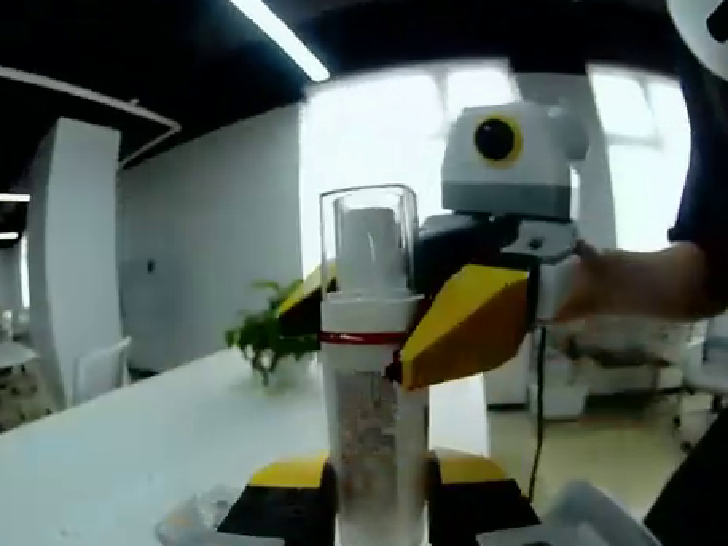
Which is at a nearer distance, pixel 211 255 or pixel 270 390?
pixel 270 390

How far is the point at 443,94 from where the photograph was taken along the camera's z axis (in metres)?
2.34

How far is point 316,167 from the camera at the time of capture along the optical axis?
263.5 cm

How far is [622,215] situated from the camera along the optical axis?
195.5cm

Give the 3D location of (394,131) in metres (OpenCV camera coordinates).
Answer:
(0.233, -1.103, 2.461)

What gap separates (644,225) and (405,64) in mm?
2270

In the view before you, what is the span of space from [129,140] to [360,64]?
262.4 cm

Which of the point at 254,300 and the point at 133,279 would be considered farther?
the point at 133,279

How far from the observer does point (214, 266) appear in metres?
2.86

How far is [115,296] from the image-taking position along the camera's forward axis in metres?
2.43

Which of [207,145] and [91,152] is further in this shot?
[207,145]

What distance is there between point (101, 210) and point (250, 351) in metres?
2.43

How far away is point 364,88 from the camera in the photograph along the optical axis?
250.9cm

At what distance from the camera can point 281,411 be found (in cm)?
83.4

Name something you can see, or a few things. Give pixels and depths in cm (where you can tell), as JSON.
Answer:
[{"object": "potted plant", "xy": [268, 344], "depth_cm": 98.6}, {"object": "white table", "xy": [53, 507]}]

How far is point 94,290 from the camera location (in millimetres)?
2199

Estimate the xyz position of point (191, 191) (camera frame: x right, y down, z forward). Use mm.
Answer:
(-1675, -819, 2945)

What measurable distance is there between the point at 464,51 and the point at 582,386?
8.831ft
